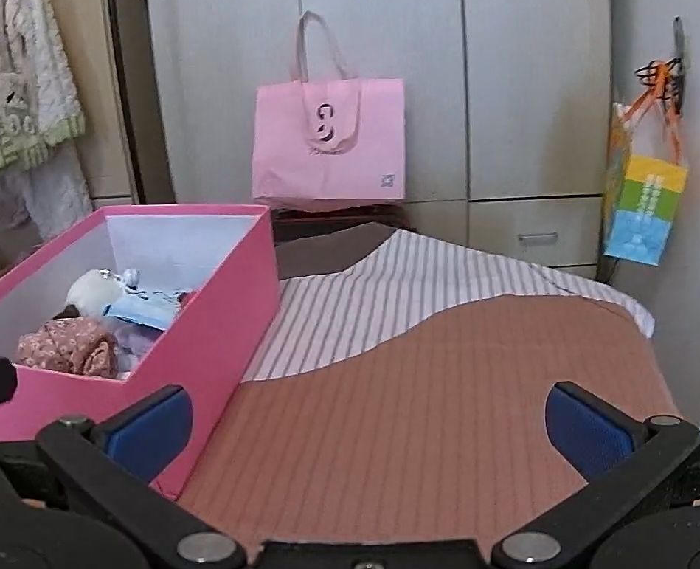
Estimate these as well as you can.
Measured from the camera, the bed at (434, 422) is 41 cm away.
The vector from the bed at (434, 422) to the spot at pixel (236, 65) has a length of 100 cm.
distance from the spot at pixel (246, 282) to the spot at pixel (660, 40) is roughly 91 cm
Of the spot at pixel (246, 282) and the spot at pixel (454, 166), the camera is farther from the spot at pixel (454, 166).
